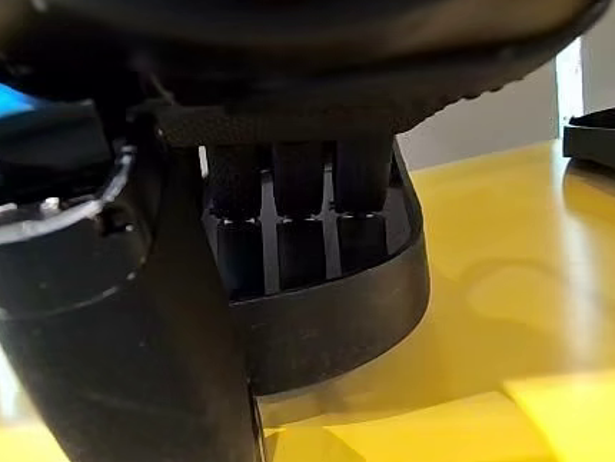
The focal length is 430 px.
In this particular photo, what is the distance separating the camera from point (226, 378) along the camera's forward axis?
64 millimetres

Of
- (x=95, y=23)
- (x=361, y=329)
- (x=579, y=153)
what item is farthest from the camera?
(x=579, y=153)

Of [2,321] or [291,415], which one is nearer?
[2,321]

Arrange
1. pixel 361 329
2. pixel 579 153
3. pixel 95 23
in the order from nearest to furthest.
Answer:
pixel 95 23 → pixel 361 329 → pixel 579 153

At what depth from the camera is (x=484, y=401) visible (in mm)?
119

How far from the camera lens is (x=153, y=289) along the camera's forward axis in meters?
0.05

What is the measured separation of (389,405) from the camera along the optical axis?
0.12m

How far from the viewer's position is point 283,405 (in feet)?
0.43

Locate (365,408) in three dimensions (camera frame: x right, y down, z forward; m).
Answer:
(0.016, 0.051, 0.123)

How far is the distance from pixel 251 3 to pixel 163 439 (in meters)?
0.06

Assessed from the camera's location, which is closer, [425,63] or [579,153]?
[425,63]

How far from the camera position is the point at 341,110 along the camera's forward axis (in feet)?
0.22

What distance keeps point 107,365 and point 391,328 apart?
7.0 centimetres

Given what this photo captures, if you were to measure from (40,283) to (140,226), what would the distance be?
1.3cm

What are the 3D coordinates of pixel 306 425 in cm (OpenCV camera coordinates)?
(0.0, 5.6, 12.1)

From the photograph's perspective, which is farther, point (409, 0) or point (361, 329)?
point (361, 329)

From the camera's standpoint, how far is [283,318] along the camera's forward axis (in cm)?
9.2

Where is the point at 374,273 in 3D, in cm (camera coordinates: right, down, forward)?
(1.5, 1.0, 9.8)

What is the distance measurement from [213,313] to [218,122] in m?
0.03

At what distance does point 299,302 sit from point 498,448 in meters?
0.06

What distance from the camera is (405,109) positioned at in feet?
0.22

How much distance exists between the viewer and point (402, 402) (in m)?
0.12
